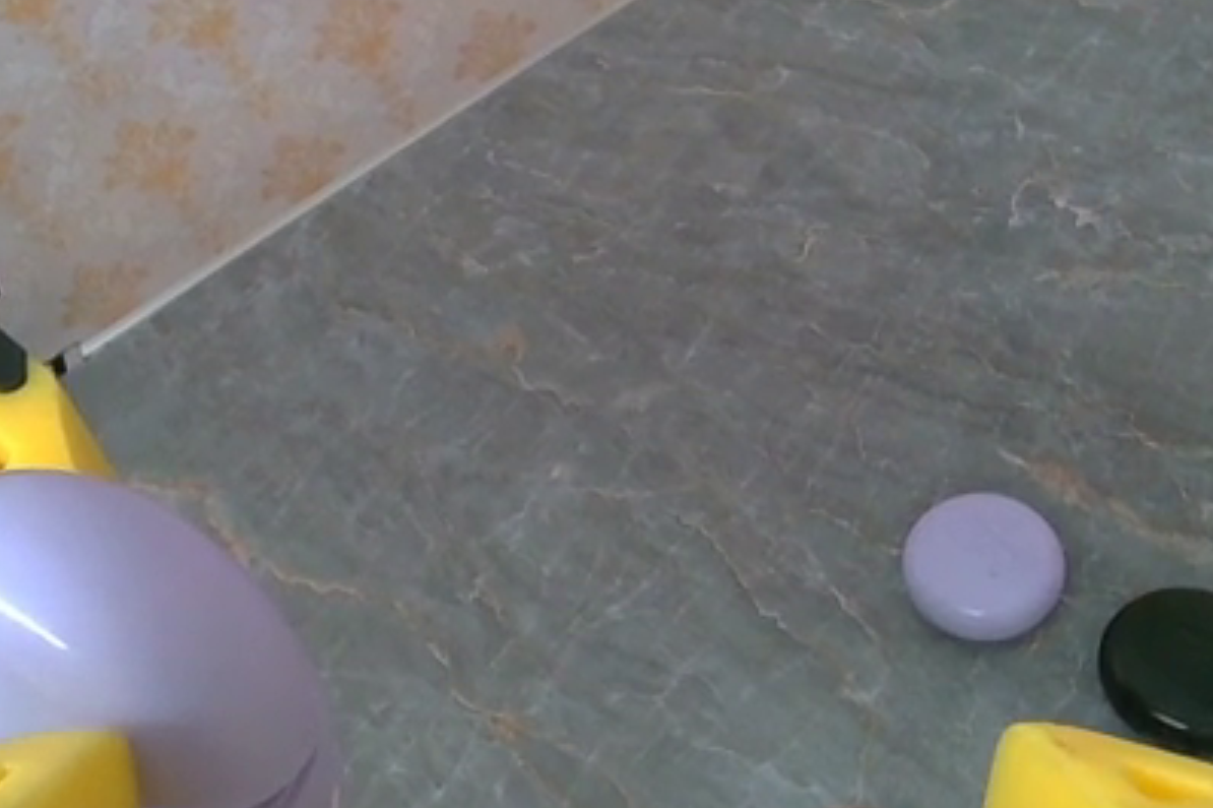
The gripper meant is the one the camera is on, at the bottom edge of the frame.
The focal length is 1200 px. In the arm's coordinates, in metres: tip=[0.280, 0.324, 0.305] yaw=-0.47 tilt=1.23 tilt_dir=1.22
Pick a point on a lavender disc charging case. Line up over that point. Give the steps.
Lavender disc charging case: at (32, 602)
Where the gripper would land: below the image
Offset right in the image ≈ -0.040 m
Offset up in the image ≈ 0.012 m
Image right, in the arm's axes = (cos(yaw), sin(yaw)) = (cos(-0.47), sin(-0.47)) = (0.892, -0.453)
Image up, in the arm's axes = (-sin(yaw), cos(yaw)) = (0.453, 0.892)
Move = offset right * image right + offset up * image up = -0.040 * (0.892, -0.453) + 0.012 * (0.453, 0.892) = (-0.030, 0.029) m
Goal = tip + move = (0.280, 0.324) + (-0.030, 0.029) = (0.250, 0.353) m
Distance to move = sqrt((-0.030)^2 + 0.029^2) = 0.042 m
Lined up before moving (within 0.02 m)? 0.042 >= 0.02, so no
